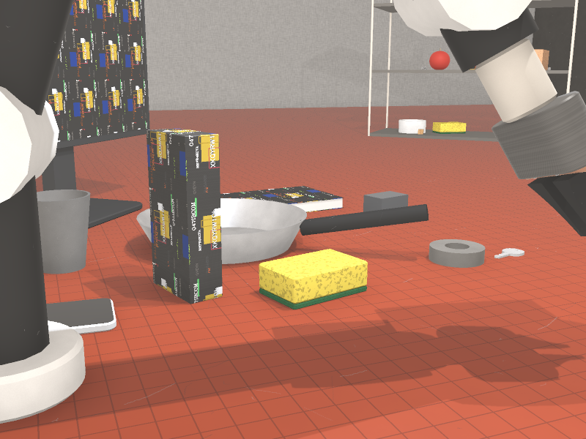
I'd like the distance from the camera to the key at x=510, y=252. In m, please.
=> It's 0.879 m away.
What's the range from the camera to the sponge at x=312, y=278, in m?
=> Looks like 0.679 m.
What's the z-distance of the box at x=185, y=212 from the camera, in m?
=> Depth: 0.669 m.
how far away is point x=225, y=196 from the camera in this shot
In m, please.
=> About 1.184 m from the camera.
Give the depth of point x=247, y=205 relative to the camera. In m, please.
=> 1.024 m.
